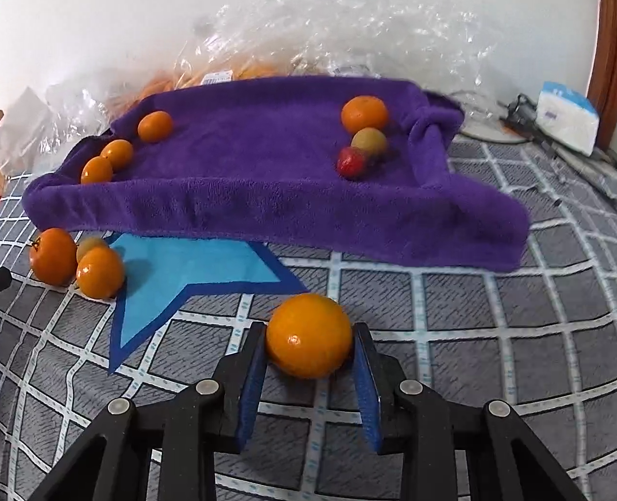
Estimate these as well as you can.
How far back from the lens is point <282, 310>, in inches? That's 4.4 inches.
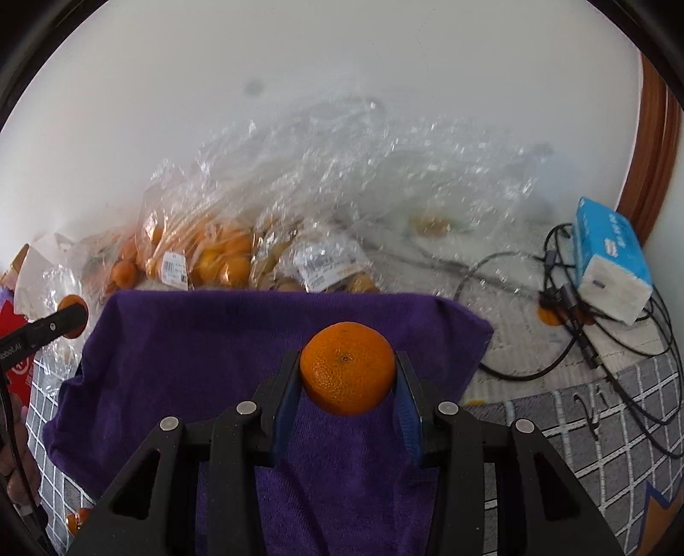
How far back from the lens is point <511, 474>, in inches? That's 1.9 inches.
